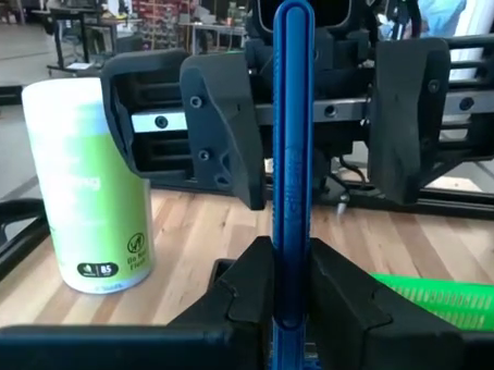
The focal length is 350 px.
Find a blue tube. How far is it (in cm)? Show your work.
Pixel: (293, 163)
Endpoints: (273, 195), (311, 195)
Apparent span = 311 − 273 = 38 px
Physical span ≈ 1.0 cm
Distance from the camera = focal length × physical span ÷ apparent span = 350 × 1.0 ÷ 38 = 9.2 cm
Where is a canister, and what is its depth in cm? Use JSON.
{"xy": [90, 186], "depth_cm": 32.6}
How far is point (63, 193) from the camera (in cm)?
32.8
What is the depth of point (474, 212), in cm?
60.8
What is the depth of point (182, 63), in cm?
15.2
